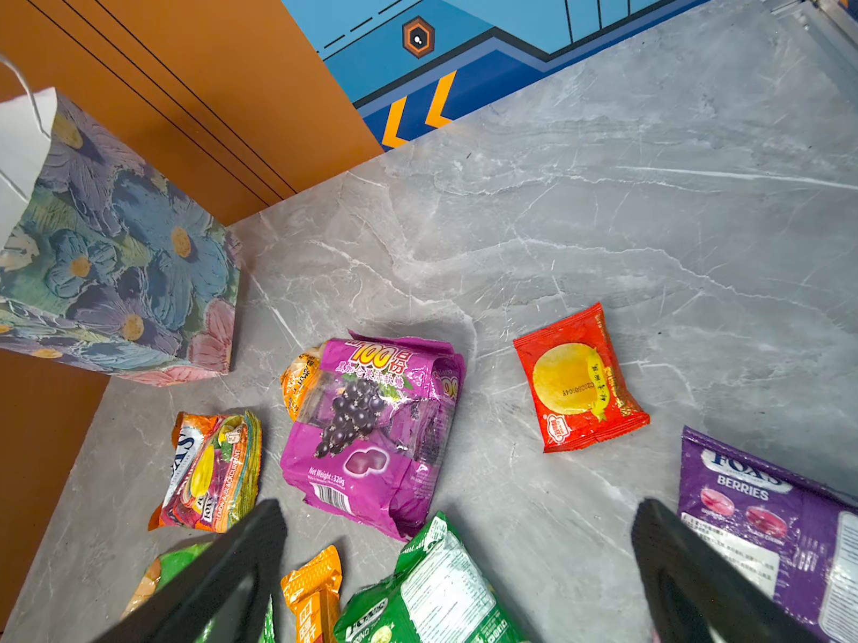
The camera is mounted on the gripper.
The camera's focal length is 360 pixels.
**Question:** To put a marker next to the magenta pouch near (363, 451) on the side farthest from the red packet near (589, 409), should it go on the right or left of the magenta pouch near (363, 451) in the photo?
**Answer:** Left.

**Question:** Should a person facing the camera turn left to look at the red packet near (589, 409)?
**Answer:** Yes.

